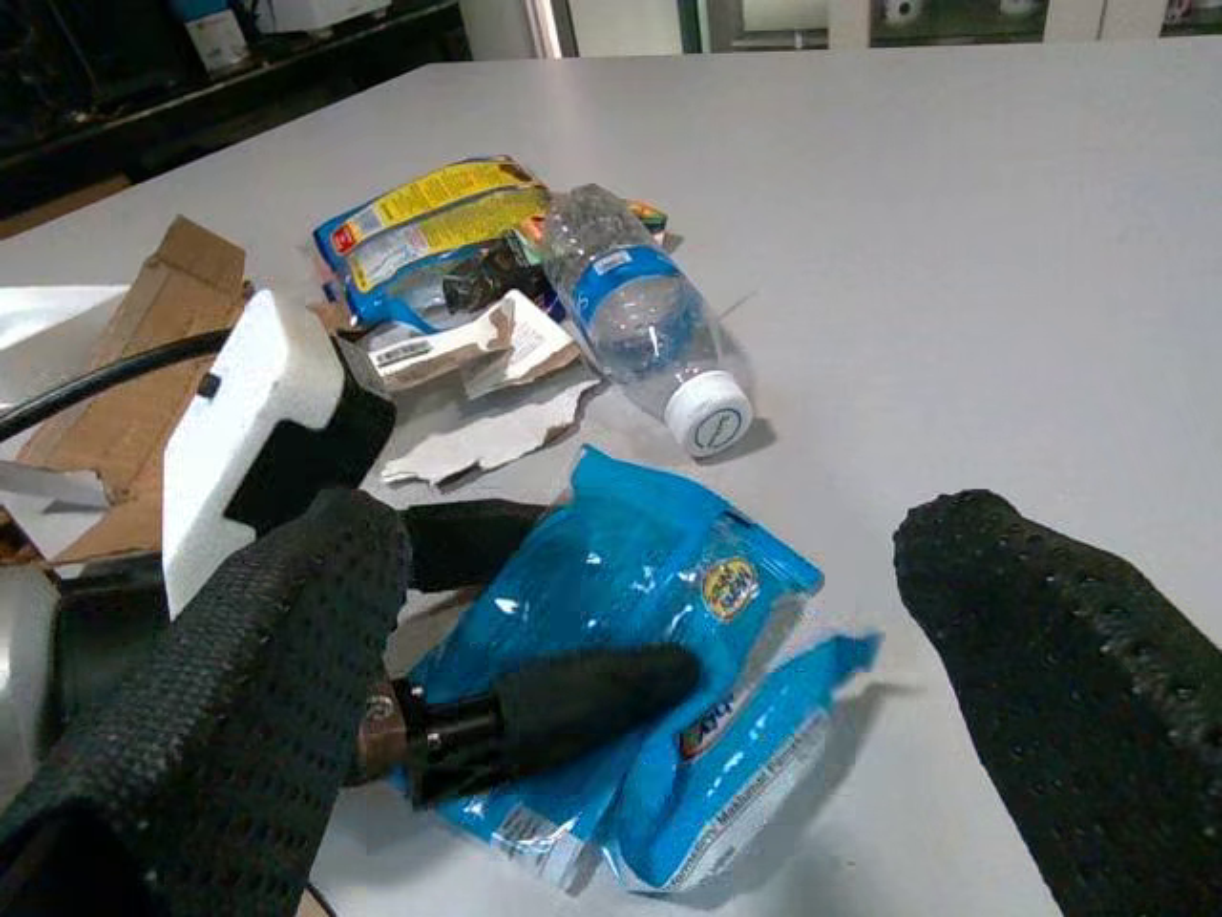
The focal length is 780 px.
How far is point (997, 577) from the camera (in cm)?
8.2
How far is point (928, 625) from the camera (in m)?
0.098
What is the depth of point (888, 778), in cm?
18.0
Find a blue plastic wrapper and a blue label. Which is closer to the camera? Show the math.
Blue plastic wrapper: pixel (646, 558), depth ≈ 21.1 cm
Blue label: pixel (634, 262), depth ≈ 31.7 cm
Depths: 21.1 < 31.7
Closer: blue plastic wrapper
